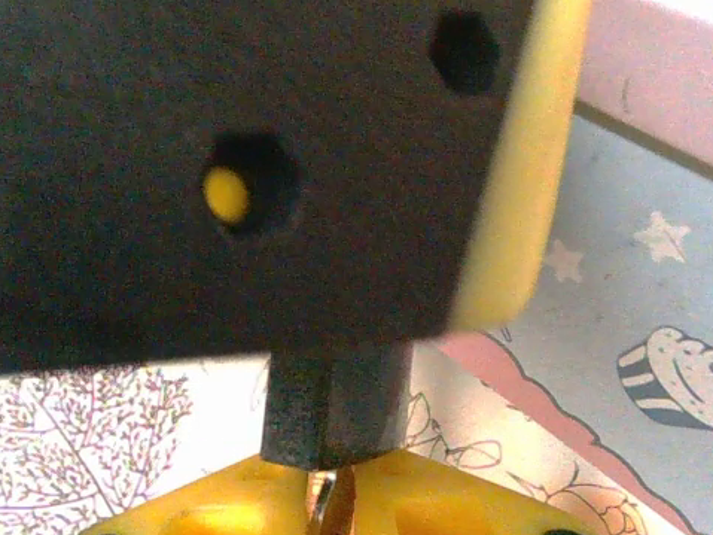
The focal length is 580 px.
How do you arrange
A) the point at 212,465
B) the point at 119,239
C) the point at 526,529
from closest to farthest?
the point at 119,239 < the point at 526,529 < the point at 212,465

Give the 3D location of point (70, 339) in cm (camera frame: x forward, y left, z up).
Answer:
(3.3, 1.7, -0.4)

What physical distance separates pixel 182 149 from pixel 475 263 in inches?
0.90

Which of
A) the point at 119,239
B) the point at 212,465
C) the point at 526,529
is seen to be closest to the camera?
the point at 119,239

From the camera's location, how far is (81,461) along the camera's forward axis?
12.9cm

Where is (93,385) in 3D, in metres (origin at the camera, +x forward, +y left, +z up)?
(0.140, 0.065, -0.029)

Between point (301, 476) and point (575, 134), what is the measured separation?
0.190 ft

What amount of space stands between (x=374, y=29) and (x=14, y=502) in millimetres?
134

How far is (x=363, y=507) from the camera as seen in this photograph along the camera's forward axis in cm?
7.1

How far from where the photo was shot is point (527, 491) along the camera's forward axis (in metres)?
0.125

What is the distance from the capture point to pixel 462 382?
14.0cm

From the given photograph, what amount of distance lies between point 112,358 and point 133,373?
0.385 feet

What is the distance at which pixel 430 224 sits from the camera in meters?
0.041

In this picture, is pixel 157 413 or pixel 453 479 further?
pixel 157 413

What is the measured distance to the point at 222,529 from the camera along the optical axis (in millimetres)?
72

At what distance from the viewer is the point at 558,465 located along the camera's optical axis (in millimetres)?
128

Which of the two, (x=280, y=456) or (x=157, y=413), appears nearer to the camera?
(x=280, y=456)

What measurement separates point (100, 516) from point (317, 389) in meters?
0.076

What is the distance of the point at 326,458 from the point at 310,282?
4.5 centimetres

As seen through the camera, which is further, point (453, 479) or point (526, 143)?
point (453, 479)

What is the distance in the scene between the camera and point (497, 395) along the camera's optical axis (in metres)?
0.138

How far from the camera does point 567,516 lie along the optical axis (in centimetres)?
6.9

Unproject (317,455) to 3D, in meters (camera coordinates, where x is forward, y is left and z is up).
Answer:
(0.075, 0.005, -0.024)
